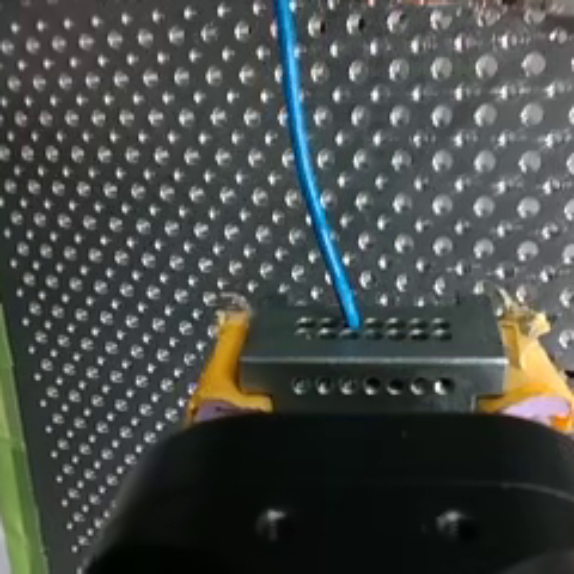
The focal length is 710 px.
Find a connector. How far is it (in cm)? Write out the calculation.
Location: (369, 364)
Edge pixels: (240, 353), (505, 353)
Size in the image = 505 - 240 = 265 px
True size: about 4.6 cm
Depth = focal length * true size / size in the image = 710 * 4.6 / 265 = 12.3 cm
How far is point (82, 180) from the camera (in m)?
0.421
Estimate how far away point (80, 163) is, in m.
0.417
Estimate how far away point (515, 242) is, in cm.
32.4
